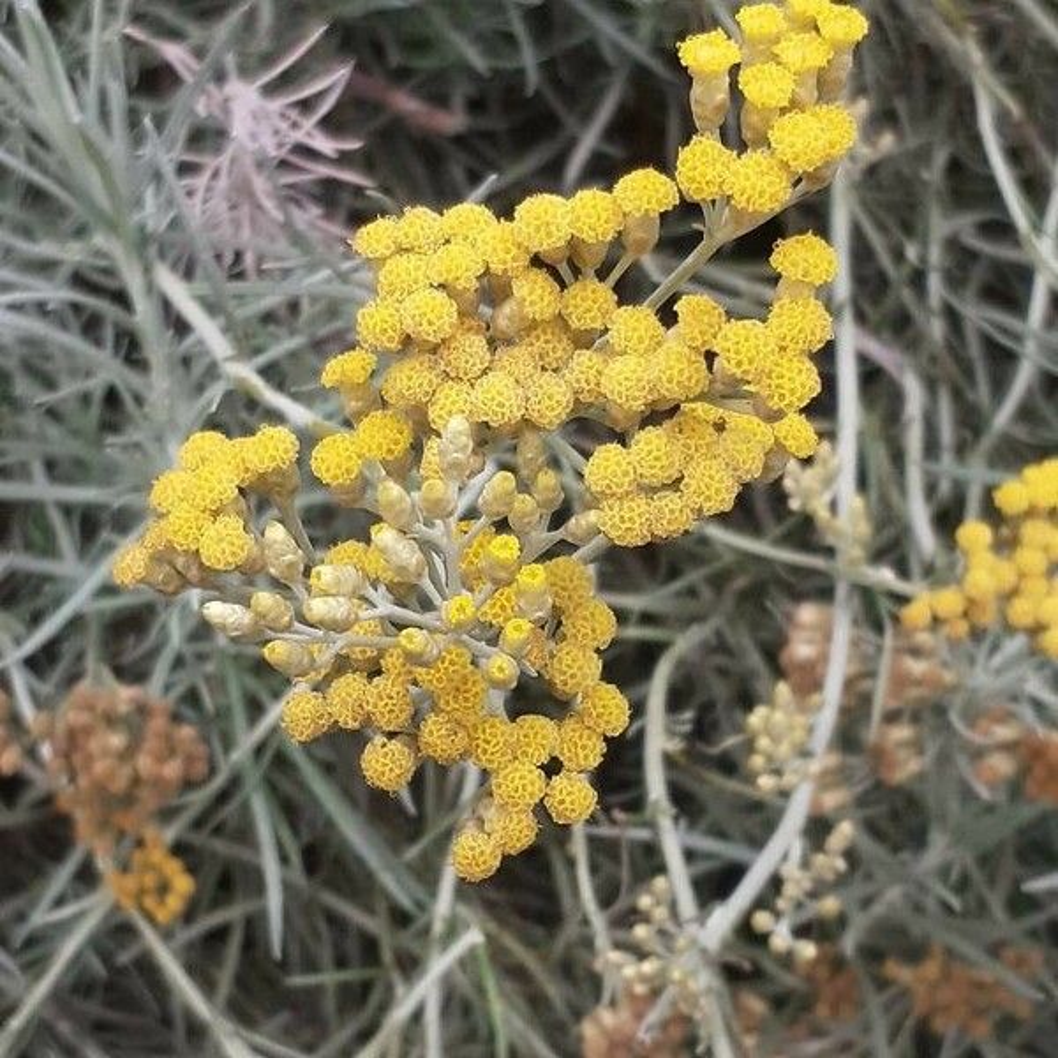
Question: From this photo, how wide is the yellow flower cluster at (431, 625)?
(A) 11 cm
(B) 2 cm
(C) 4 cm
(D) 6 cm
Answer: C

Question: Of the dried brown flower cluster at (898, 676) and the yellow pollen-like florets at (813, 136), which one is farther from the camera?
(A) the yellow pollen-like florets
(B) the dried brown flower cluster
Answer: B

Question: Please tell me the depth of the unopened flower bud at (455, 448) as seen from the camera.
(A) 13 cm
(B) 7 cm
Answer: A

